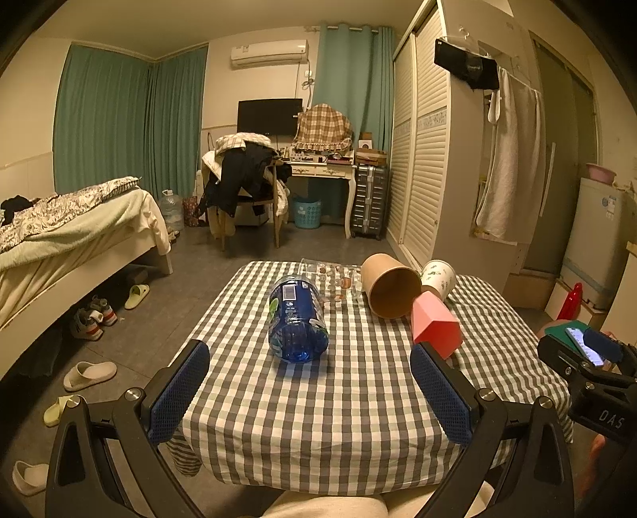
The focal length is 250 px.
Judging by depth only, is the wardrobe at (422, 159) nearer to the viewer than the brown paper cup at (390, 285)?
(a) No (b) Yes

(a)

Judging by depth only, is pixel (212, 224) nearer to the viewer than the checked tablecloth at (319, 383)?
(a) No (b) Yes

(a)

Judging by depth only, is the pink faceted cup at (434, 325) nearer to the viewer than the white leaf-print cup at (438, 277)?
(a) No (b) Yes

(b)

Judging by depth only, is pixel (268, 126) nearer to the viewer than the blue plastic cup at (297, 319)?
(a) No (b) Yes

(a)

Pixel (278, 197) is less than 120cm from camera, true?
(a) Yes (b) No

(b)

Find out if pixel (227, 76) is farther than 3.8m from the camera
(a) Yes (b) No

(b)

